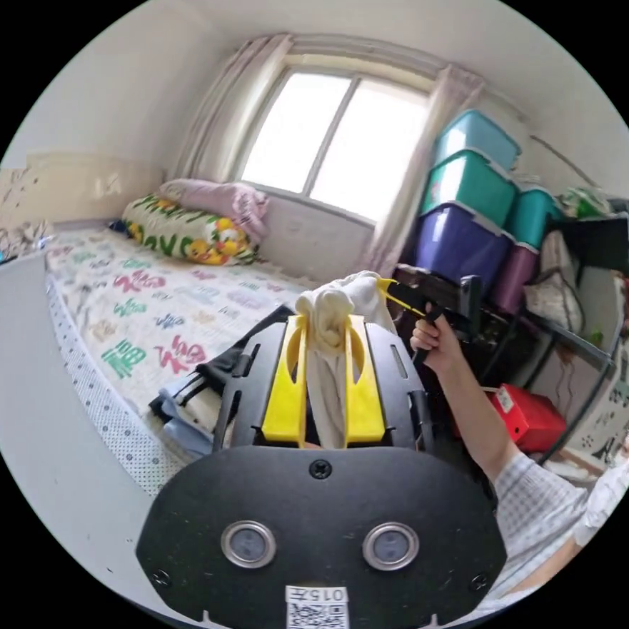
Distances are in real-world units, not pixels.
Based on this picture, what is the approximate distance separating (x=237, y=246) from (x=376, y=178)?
1474mm

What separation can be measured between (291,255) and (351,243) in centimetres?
57.1

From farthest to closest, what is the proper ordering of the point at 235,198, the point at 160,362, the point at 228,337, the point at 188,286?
the point at 235,198 > the point at 188,286 > the point at 228,337 > the point at 160,362

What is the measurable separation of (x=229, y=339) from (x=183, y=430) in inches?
14.94

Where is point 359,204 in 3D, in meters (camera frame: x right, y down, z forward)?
(0.436, -1.089, 1.778)

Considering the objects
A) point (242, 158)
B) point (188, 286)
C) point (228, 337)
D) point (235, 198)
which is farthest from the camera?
point (242, 158)

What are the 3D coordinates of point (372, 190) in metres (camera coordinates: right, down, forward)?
(0.559, -1.220, 1.706)

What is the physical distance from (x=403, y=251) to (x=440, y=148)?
0.93 metres

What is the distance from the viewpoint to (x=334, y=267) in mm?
1788

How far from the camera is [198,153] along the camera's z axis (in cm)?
156.5

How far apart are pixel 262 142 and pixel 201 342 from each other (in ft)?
7.89

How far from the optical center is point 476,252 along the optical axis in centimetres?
87.7

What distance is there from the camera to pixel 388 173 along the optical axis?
5.281 feet

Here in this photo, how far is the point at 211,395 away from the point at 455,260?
1.24 meters

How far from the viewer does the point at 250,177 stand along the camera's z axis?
1.94 meters

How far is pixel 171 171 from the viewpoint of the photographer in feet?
5.57

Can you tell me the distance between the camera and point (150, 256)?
3.410 feet

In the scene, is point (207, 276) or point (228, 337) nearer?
point (228, 337)

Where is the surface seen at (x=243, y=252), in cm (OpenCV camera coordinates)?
(-58.3, -50.6, 154.7)

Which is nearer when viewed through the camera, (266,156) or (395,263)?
(395,263)

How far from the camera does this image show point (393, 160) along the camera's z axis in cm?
155.2

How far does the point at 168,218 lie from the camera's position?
119.5 centimetres

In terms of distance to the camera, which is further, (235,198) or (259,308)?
(235,198)
